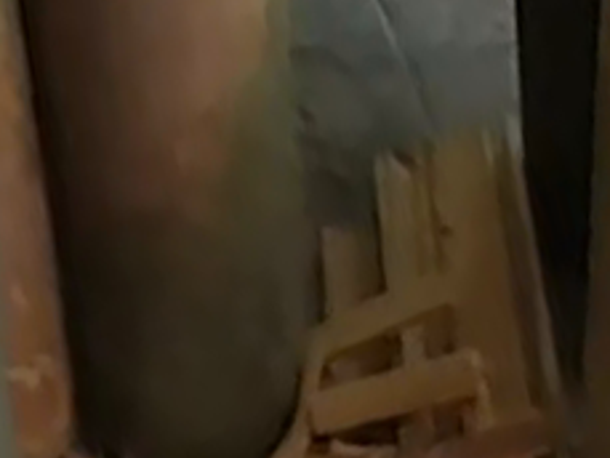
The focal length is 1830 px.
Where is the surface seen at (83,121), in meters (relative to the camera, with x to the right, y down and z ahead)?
(-0.083, -0.040, 0.685)

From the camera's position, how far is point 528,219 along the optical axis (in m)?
0.83

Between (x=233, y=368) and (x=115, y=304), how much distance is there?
54 millimetres

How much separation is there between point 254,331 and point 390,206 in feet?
0.56

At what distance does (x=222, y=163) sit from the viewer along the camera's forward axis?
68.1cm

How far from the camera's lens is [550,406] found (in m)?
0.73

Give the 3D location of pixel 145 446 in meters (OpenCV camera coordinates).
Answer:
(-0.067, 0.090, 0.768)

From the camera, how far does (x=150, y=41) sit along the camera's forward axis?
0.65 meters

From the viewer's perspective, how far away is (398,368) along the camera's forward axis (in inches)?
30.35

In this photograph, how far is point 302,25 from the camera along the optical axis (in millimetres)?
1049

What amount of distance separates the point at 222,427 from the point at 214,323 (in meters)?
0.06

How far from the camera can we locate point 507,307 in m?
0.81

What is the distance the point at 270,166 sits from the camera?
27.31 inches

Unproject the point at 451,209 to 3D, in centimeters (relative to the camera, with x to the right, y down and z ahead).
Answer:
(6.9, -1.0, 87.0)

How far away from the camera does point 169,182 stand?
68.6cm
